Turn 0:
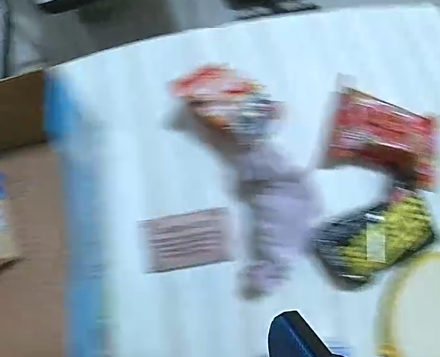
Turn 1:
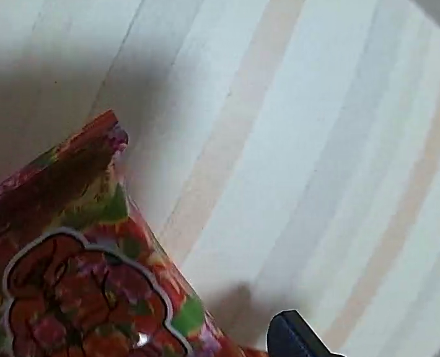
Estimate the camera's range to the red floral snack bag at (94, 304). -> about 11.4 cm
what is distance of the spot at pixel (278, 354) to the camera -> about 10.7 cm
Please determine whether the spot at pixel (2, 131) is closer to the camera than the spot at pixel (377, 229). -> yes
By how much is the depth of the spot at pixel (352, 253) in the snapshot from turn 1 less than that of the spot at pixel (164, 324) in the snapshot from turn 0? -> 15.1 cm
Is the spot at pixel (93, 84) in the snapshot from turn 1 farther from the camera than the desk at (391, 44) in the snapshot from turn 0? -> no
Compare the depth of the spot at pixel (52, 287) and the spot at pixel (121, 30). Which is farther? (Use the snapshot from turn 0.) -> the spot at pixel (121, 30)
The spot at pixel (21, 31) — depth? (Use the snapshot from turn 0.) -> about 116.1 cm
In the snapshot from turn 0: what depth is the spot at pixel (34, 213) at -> about 34.6 cm
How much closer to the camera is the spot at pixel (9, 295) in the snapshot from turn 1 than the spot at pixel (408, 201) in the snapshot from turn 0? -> 22.1 cm
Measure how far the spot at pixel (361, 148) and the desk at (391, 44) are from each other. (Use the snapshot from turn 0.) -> about 14.9 cm
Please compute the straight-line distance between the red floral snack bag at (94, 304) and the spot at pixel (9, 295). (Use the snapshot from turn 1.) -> about 2.9 cm
